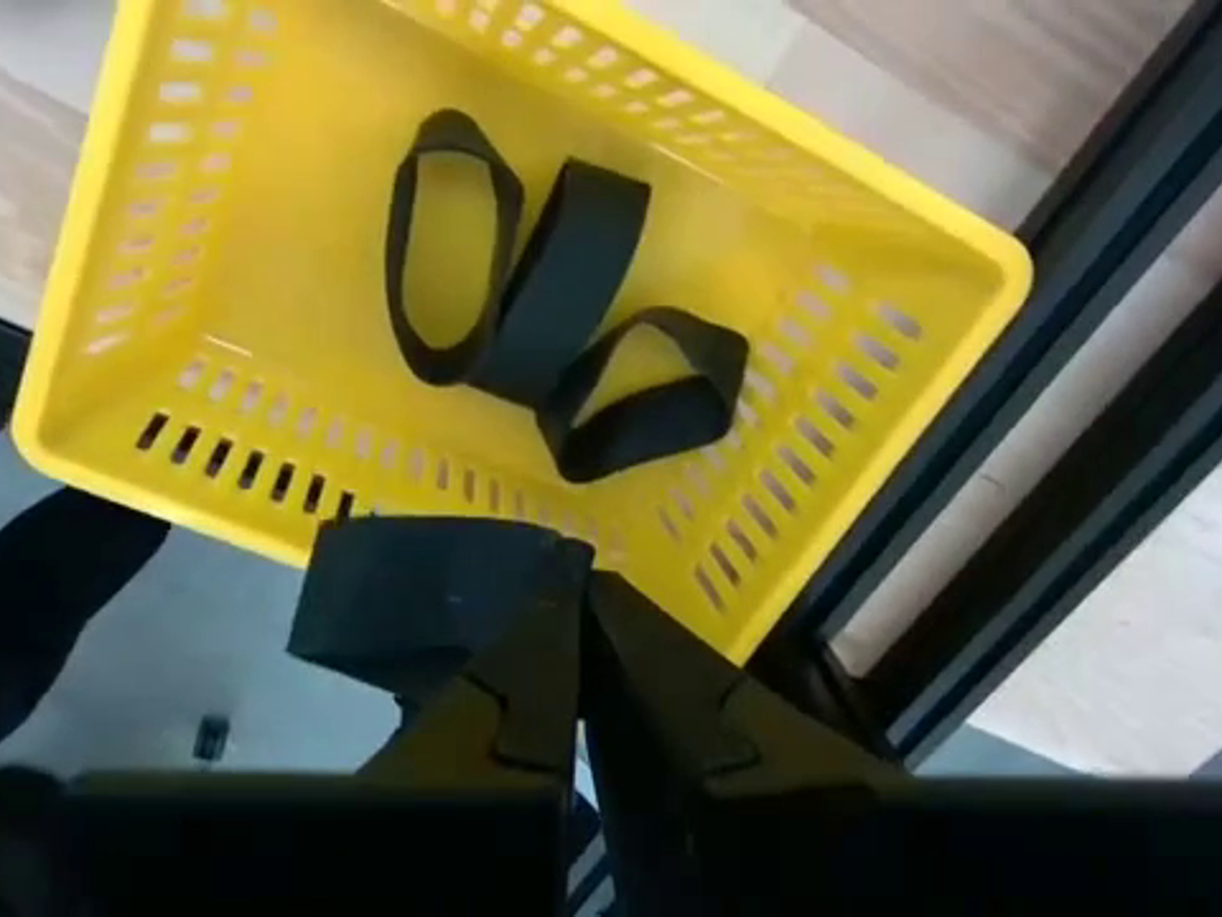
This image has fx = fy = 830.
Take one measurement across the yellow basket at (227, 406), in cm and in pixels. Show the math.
Physical size: about 15.5 cm
Edge pixels: (74, 185), (939, 409)
Size in the image = sqrt((939 - 74)^2 + (409 - 185)^2) = 894 px
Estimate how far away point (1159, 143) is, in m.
0.173
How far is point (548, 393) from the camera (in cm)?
19.5
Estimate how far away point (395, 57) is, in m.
0.172
